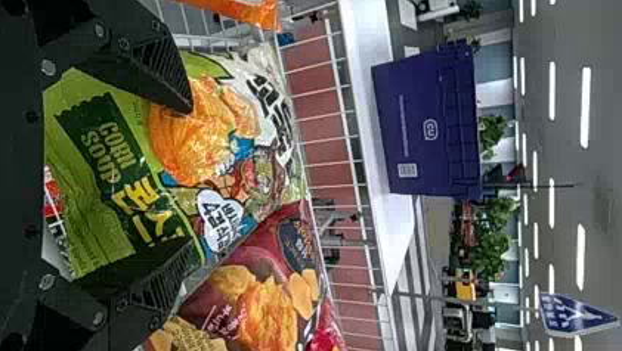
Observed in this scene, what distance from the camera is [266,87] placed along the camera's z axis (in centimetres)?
28.2

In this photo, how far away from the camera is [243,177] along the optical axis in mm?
237

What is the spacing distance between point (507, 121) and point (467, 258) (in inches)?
144.22

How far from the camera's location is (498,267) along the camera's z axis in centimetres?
788.6

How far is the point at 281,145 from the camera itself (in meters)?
0.288

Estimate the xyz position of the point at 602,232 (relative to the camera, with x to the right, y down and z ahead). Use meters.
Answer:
(4.056, 0.793, 4.408)

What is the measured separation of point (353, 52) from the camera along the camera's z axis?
993 millimetres

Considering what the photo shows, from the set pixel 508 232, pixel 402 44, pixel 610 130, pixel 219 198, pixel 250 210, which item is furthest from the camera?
pixel 508 232

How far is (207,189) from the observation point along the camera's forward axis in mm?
208

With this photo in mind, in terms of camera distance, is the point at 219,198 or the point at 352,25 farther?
the point at 352,25

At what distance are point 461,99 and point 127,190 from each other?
1.065 meters

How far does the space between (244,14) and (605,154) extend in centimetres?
567.7

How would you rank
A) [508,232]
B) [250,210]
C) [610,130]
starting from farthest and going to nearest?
1. [508,232]
2. [610,130]
3. [250,210]

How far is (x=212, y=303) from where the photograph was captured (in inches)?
8.94

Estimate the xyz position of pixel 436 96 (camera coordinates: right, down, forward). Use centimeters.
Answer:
(41.7, -26.3, 105.8)

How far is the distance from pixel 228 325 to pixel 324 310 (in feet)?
0.582

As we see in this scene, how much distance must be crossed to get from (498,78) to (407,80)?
878.3 centimetres

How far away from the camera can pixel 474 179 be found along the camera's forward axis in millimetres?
1092

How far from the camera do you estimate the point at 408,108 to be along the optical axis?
112.0 cm

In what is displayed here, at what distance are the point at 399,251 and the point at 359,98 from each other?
70.4 cm

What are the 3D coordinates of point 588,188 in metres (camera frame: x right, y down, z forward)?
(4.206, 0.190, 4.785)

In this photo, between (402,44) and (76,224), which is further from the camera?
(402,44)
